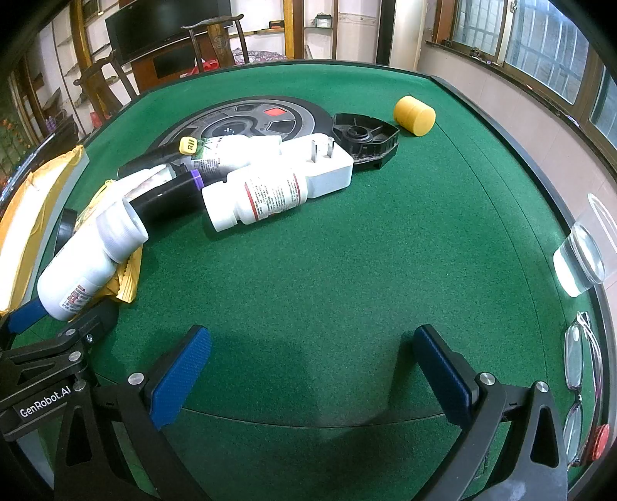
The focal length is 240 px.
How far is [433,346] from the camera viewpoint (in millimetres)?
89

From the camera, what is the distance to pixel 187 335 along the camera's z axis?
0.098 m

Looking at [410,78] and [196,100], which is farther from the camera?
[410,78]

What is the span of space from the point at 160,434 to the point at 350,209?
16.5cm

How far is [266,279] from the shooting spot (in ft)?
0.450

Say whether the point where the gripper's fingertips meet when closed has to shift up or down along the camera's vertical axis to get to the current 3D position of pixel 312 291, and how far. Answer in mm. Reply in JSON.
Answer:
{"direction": "up", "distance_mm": 21}

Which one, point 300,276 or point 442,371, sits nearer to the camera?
point 442,371

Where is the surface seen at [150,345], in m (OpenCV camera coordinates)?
(-0.094, 0.048, 0.114)

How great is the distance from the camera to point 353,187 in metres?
0.177

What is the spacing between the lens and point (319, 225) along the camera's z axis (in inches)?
6.20

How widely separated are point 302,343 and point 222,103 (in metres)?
0.357

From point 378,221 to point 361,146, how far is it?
0.062 metres

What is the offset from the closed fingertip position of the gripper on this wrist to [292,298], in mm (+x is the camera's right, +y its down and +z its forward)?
(-10, -18, 2)

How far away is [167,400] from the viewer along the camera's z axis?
6.4 cm

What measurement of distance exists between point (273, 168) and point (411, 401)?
159mm

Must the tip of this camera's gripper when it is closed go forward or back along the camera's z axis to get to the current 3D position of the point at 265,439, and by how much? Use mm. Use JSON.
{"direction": "back", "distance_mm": 38}

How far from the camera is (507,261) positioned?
14.2 cm

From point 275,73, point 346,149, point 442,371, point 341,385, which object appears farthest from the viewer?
point 275,73

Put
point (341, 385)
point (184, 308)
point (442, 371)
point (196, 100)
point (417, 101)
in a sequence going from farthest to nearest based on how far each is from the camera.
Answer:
point (196, 100) → point (417, 101) → point (184, 308) → point (341, 385) → point (442, 371)

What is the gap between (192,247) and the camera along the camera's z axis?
0.493 ft

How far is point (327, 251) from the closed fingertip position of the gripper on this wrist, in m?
0.049

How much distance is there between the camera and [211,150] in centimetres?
16.0

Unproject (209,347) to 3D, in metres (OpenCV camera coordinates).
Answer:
(-0.052, 0.043, 0.112)

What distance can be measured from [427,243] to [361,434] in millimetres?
125

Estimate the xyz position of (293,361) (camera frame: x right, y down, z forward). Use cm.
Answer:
(-0.8, 4.9, 11.3)

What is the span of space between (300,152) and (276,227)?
2.27 inches

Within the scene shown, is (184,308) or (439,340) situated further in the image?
(184,308)
